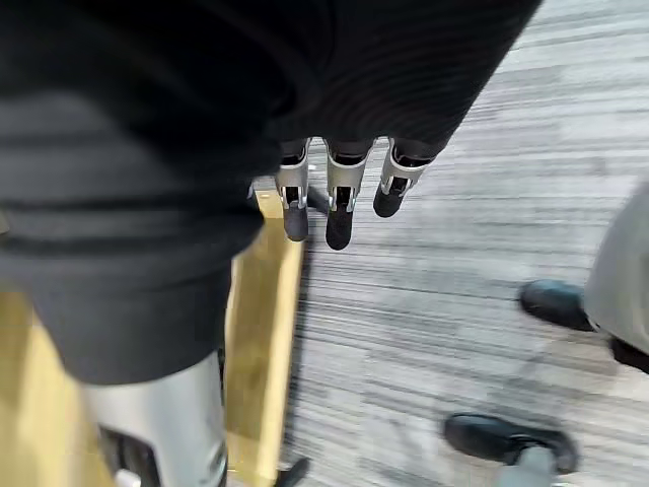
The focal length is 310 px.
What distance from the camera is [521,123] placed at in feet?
1.756

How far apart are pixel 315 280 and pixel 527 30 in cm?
60.9

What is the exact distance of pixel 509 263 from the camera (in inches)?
20.24

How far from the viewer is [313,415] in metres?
0.624

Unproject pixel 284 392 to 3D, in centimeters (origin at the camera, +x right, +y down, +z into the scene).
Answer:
(-5.8, 25.5, 56.5)

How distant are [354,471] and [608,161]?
682mm

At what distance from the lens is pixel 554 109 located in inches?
20.41

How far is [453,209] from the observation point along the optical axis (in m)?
0.562

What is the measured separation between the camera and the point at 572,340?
0.466 meters

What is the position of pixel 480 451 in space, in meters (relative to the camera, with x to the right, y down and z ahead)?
(0.253, 0.306, 0.471)

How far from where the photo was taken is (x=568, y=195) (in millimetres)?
493

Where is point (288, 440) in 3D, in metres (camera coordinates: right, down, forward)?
(-0.057, 0.391, 0.640)

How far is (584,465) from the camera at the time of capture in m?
0.438

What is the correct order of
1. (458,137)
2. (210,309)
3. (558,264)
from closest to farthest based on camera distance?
(210,309)
(558,264)
(458,137)

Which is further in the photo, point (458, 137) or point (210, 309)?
point (458, 137)

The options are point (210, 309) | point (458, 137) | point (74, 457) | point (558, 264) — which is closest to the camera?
point (210, 309)

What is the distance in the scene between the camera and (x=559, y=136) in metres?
0.510

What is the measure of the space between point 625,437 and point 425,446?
28.3 cm

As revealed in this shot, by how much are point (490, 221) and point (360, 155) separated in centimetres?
51.2

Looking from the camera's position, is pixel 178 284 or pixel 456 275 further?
pixel 456 275

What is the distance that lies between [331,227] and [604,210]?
0.537 m

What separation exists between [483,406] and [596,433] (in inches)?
5.91

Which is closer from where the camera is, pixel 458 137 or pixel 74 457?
pixel 74 457
